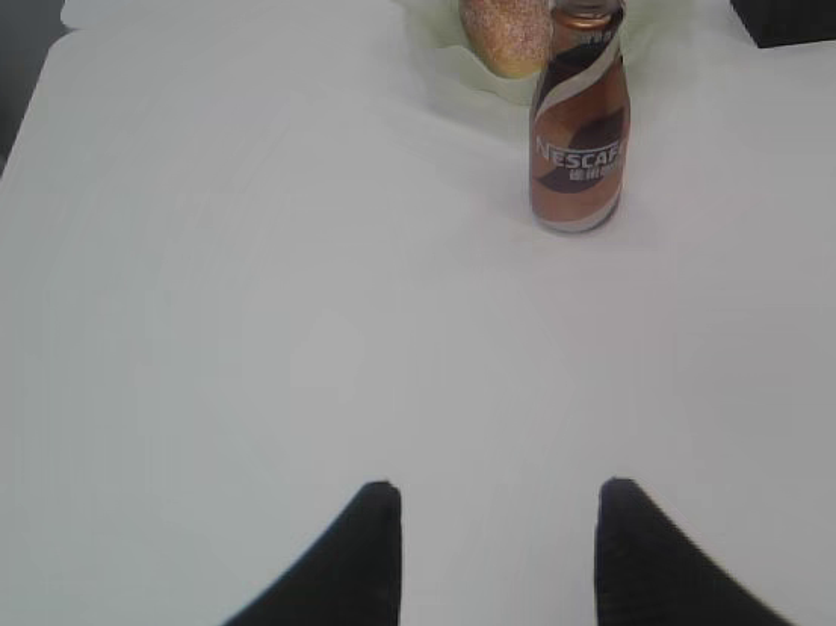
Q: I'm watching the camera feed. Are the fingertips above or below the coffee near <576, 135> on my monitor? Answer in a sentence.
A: The fingertips appear below the coffee near <576, 135> in the photo.
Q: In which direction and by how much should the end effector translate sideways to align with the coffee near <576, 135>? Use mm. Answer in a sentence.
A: The lateral move that lines the hand up with the coffee near <576, 135> is 46 mm right.
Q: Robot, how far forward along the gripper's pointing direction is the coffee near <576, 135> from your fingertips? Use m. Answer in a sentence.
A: Along where the gripper points, the separation between its tips and the coffee near <576, 135> is 0.320 m.
